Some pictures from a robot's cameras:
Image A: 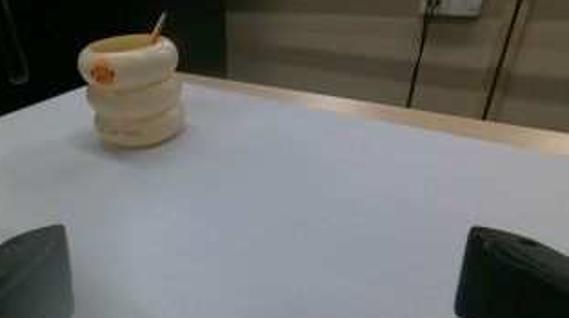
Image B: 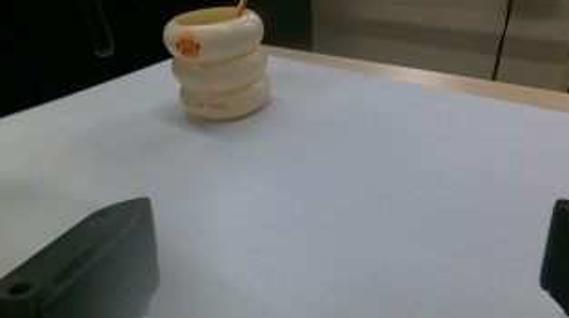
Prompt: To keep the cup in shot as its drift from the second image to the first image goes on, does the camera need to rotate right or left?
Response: left

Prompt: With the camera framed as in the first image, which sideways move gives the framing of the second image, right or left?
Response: left

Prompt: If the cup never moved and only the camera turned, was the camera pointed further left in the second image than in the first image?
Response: yes

